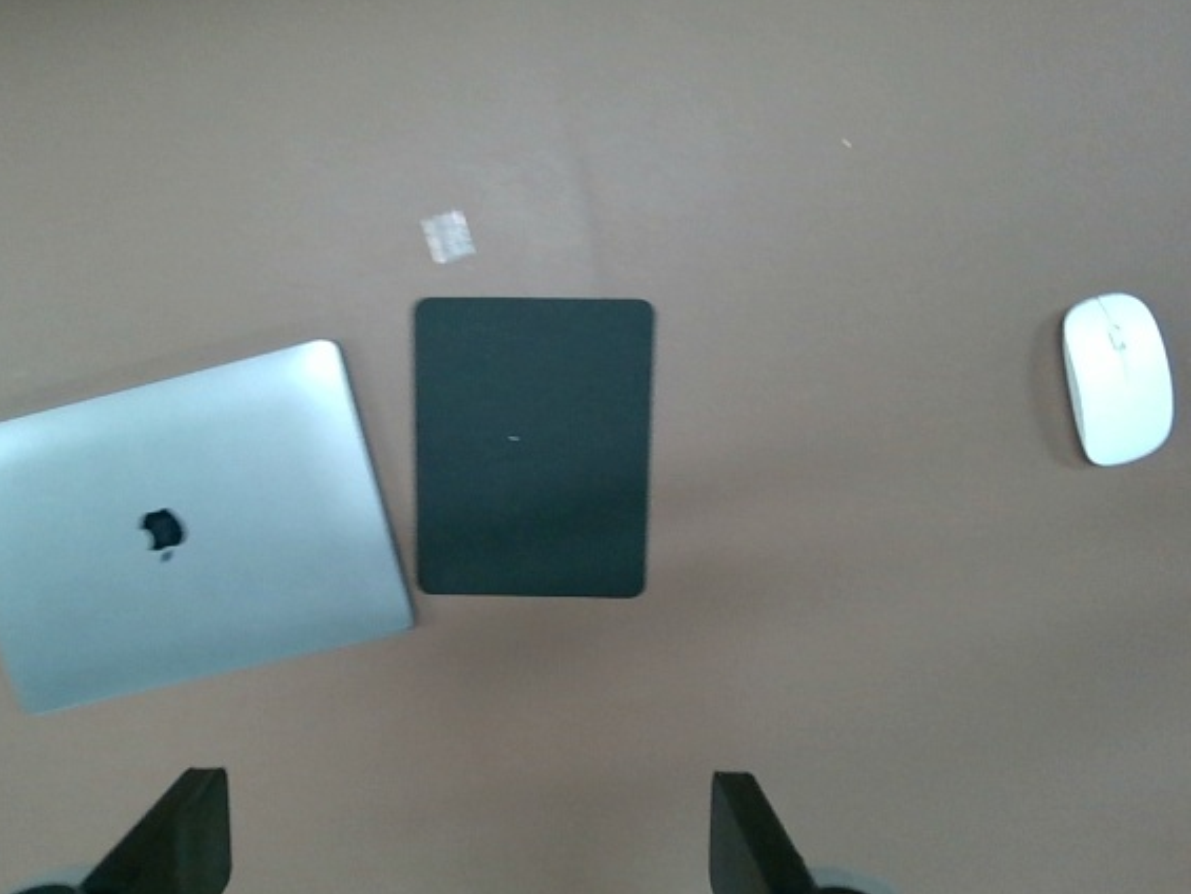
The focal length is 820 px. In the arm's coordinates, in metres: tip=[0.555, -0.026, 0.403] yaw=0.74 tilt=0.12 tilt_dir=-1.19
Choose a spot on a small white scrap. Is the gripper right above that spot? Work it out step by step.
Small white scrap: at (447, 230)
Spot straight below the gripper: (533, 452)
Error right in the image ~ -0.053 m
Error up in the image ~ 0.148 m
Image right, in the arm's axes = (cos(yaw), sin(yaw)) = (cos(0.74), sin(0.74)) = (0.738, 0.674)
Image up, in the arm's axes = (-sin(yaw), cos(yaw)) = (-0.674, 0.738)
Move = error right * image right + error up * image up = -0.053 * (0.738, 0.674) + 0.148 * (-0.674, 0.738) = (-0.139, 0.074) m
New position = tip + move = (0.555, -0.026) + (-0.139, 0.074) = (0.416, 0.048) m
Length of the move = sqrt((-0.139)**2 + 0.074**2) = 0.157 m
Lined up (within 0.02 m)? 0.157 >= 0.02, so no
